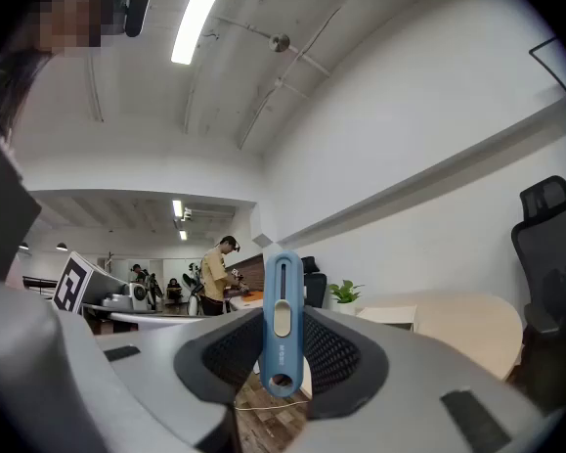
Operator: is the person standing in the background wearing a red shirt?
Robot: no, their shirt is yellow.
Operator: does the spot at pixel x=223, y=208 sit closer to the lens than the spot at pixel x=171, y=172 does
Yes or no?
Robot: no
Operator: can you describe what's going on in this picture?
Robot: a gripper with black, textured fingers is holding a blue tool with a slider in a white-walled room. behind it, someone in a cap stands by a work surface, with a leafy plant and a light wood table off to the right. there are long lights and pipes on the ceiling, plus a black mesh chair at the right edge.
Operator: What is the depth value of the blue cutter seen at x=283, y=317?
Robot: 0.3 feet
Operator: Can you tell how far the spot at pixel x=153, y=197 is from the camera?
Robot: 5.1 feet
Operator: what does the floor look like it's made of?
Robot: it looks like brown wood or a wood-look laminate.
